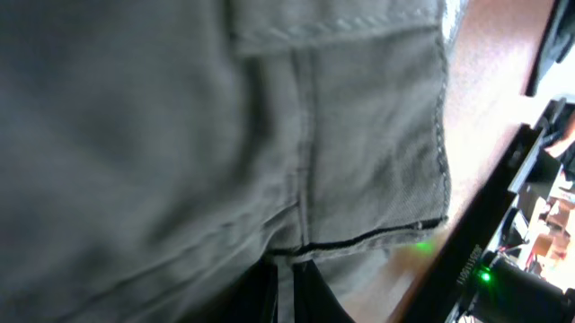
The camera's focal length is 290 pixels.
<question>How far is the grey cloth at pixel [222, 128] from my fingertips (centimeters)? Reply in plain English.</question>
<answer>The grey cloth at pixel [222, 128] lies roughly 4.9 cm from the fingertips.</answer>
